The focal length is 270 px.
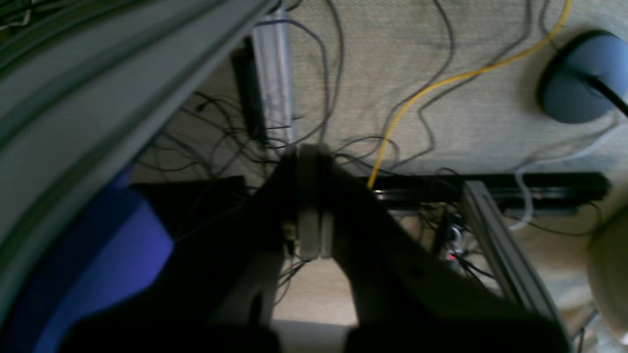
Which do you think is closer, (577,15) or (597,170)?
(577,15)

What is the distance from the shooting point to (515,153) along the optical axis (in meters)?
0.67

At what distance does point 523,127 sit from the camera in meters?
0.62

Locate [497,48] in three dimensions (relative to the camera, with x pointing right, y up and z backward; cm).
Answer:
(35.3, 24.8, -51.6)

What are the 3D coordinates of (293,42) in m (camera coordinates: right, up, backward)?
(-0.042, 0.263, -0.527)

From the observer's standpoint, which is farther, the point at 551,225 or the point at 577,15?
the point at 551,225

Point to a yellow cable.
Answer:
(443,82)

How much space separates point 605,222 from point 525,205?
0.26m

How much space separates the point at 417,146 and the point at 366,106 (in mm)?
172

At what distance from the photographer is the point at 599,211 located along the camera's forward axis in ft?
2.34

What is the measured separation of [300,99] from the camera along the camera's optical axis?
60.7 cm

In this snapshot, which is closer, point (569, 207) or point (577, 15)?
point (577, 15)

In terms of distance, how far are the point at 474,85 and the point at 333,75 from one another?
298 millimetres

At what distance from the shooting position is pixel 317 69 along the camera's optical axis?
0.56 meters

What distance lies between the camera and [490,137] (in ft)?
2.10

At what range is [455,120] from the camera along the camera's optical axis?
0.62 metres

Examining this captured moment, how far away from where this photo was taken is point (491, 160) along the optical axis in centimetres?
68.3

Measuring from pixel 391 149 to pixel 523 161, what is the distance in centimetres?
34.1
